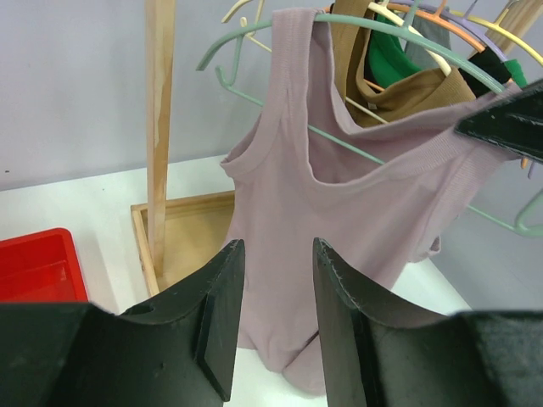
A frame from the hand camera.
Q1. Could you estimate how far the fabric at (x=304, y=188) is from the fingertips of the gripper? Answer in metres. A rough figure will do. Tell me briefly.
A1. Estimated at 0.21 m.

